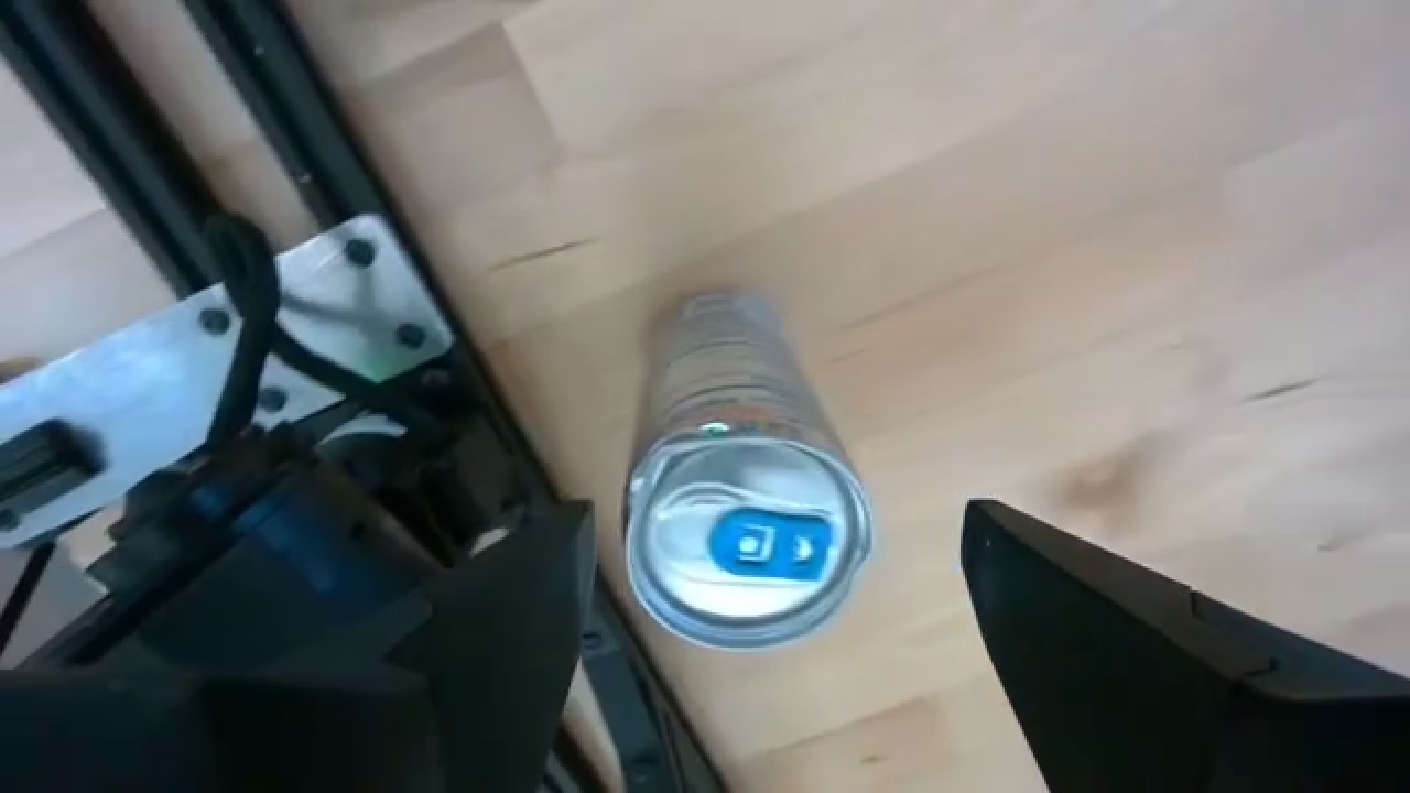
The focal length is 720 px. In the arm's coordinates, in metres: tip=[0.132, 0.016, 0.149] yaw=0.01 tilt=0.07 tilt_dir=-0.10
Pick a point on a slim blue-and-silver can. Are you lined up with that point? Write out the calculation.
Slim blue-and-silver can: at (747, 529)
Going straight down, the gripper lands at: (752, 444)
Gap right in the picture ≈ -0.001 m
Gap up in the picture ≈ -0.017 m
Picture right, in the arm's axes = (cos(yaw), sin(yaw)) = (cos(0.01), sin(0.01)) = (1.000, 0.010)
Picture up, in the arm's axes = (-sin(yaw), cos(yaw)) = (-0.010, 1.000)
Move = gap right × picture right + gap up × picture up = -0.001 × (1.000, 0.010) + (-0.017) × (-0.010, 1.000) = (-0.001, -0.017) m
New position = tip + move = (0.132, 0.016) + (-0.001, -0.017) = (0.131, -0.001) m
Distance to move = √((-0.001)² + (-0.017)²) = 0.017 m
Lined up (within 0.02 m)? 0.017 < 0.02, so yes
